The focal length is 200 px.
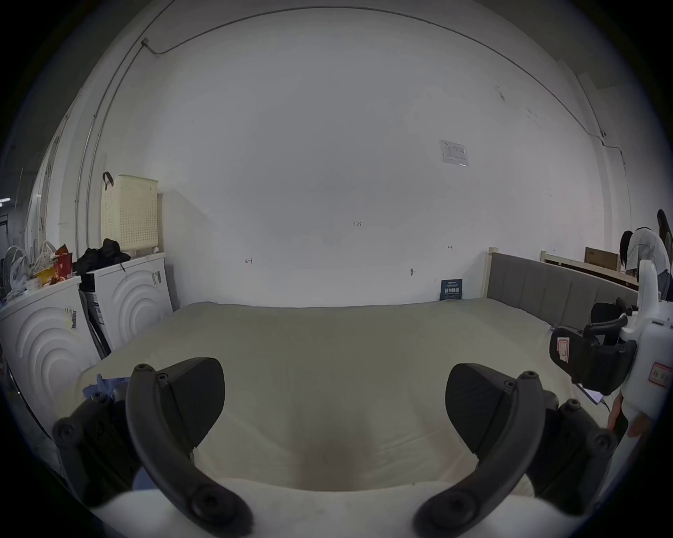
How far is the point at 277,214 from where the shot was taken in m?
1.066

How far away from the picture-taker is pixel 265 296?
3.793ft

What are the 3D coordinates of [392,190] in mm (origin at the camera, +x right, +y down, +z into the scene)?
(320, -464, 1065)

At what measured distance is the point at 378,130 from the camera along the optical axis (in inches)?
38.79

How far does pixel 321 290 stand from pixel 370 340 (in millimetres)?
496

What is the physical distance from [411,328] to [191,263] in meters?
1.358

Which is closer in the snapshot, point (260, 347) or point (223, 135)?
point (260, 347)

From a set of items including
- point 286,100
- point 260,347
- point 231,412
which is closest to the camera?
point 231,412

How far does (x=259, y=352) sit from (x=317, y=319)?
1.176ft

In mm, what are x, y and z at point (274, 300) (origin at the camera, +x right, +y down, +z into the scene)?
(-376, 187, 1162)

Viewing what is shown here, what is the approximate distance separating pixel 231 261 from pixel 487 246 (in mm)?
1725

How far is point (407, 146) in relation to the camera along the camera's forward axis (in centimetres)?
101.2

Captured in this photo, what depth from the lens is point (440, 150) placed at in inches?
40.06

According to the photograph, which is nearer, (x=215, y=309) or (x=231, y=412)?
(x=231, y=412)

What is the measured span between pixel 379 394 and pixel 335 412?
0.416ft

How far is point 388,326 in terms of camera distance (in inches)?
33.61

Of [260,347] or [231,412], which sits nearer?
[231,412]

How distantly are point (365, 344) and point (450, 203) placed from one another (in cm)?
101.6

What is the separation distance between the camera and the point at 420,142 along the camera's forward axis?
3.298 feet

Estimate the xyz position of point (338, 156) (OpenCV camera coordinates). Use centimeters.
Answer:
(1.1, -64.5, 101.3)

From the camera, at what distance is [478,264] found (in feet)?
3.860

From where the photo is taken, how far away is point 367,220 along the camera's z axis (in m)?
1.094

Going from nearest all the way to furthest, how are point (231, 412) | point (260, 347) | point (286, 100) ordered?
point (231, 412) < point (260, 347) < point (286, 100)
